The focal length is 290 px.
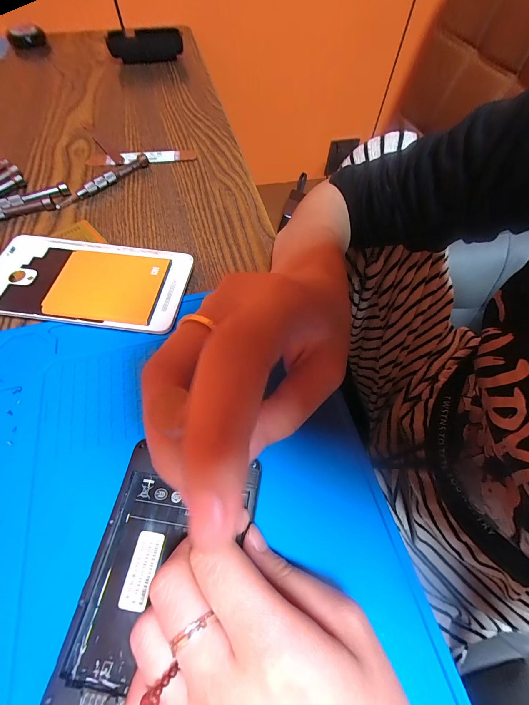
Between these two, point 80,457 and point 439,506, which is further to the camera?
point 439,506

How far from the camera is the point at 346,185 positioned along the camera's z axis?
0.283 m

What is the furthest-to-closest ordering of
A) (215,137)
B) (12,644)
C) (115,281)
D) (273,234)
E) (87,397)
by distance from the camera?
(215,137)
(273,234)
(115,281)
(87,397)
(12,644)

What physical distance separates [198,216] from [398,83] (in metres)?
0.765

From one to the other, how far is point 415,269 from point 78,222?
358 millimetres

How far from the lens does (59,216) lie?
0.900 ft

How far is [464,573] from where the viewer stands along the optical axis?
33.7cm

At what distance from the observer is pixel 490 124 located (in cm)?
17.9

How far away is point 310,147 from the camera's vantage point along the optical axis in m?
0.795

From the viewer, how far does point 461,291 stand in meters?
0.465

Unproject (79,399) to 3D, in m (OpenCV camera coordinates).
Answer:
(-0.119, 0.030, 0.186)

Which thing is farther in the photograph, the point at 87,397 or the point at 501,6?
the point at 501,6

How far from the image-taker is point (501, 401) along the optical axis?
18.6cm

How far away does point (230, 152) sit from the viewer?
1.100ft

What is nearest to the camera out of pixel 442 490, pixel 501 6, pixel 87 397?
pixel 87 397

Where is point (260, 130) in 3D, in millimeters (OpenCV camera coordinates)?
(-8, -520, 676)

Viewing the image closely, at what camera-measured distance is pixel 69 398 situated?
0.612 feet

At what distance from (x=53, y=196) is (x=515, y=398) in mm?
417

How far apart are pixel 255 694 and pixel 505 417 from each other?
0.192 m

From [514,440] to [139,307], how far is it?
263mm

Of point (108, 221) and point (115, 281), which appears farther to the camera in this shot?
point (108, 221)

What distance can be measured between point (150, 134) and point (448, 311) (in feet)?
1.453

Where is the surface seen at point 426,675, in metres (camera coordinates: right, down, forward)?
(0.072, 0.143, 0.128)
